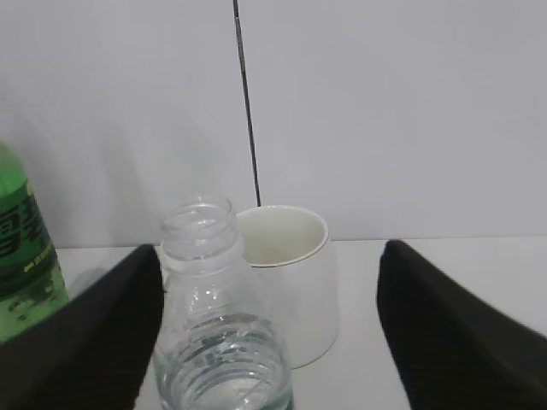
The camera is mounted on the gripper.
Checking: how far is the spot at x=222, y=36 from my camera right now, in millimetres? Around 360 millimetres.
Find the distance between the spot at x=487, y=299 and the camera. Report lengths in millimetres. Its depth is about 326 millimetres.
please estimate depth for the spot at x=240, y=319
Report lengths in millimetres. It's 170 millimetres away.
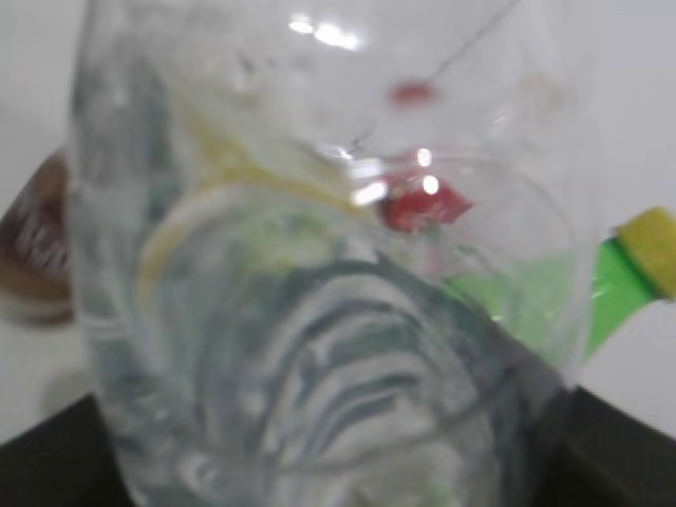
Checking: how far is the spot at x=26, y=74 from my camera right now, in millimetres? Around 311 millimetres.
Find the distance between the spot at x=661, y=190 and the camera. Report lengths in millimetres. Its depth is about 339 millimetres.
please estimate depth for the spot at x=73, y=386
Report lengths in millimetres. It's 224 millimetres away.
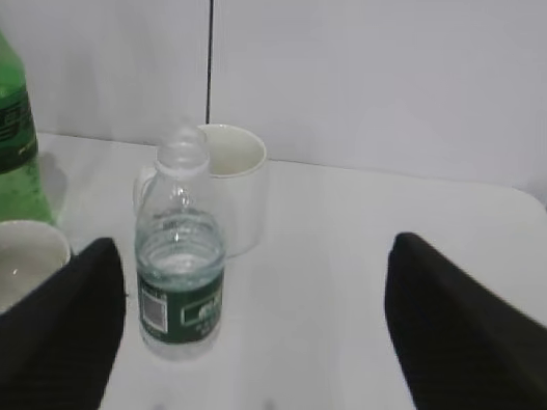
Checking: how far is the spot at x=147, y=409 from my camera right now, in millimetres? Around 319 millimetres.
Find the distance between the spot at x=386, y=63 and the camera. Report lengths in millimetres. Its depth is about 496 millimetres.
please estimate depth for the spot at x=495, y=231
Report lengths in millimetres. It's 498 millimetres away.
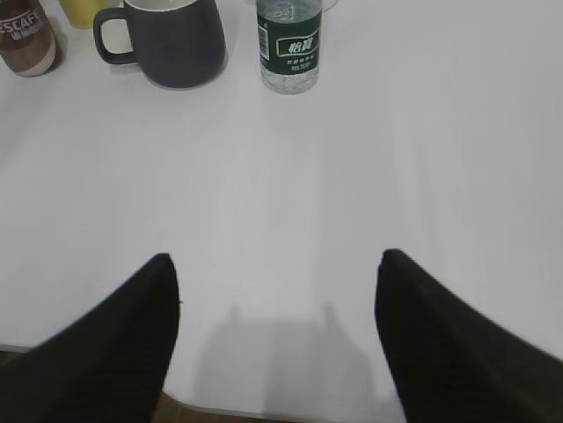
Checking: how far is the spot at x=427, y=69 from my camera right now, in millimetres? Around 416 millimetres.
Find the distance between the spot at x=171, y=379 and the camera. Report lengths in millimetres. Its depth is about 256 millimetres.
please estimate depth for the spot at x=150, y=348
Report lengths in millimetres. It's 97 millimetres away.
